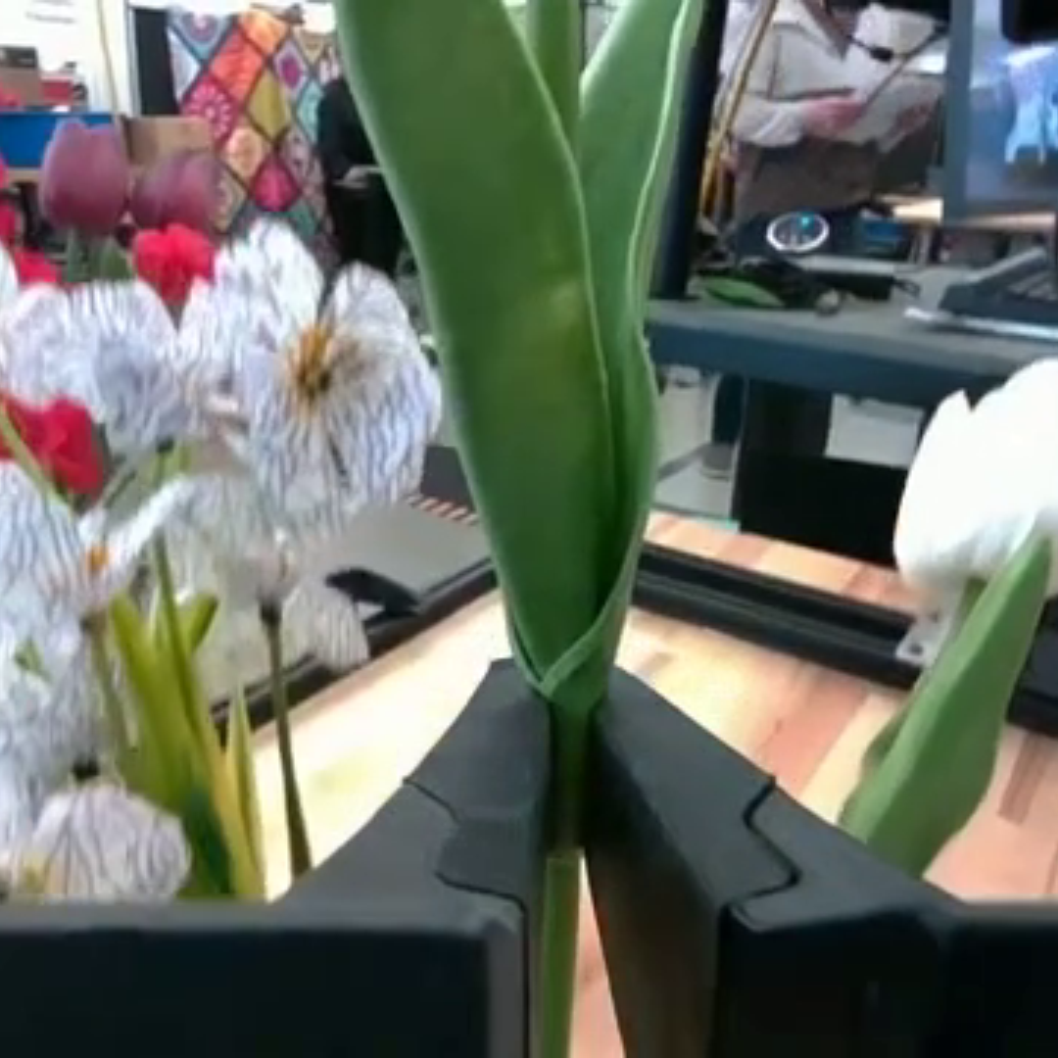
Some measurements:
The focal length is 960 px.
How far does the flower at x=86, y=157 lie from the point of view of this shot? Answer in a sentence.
The distance from the camera to the flower at x=86, y=157 is 36.7 cm.
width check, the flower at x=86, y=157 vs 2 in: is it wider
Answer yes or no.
No
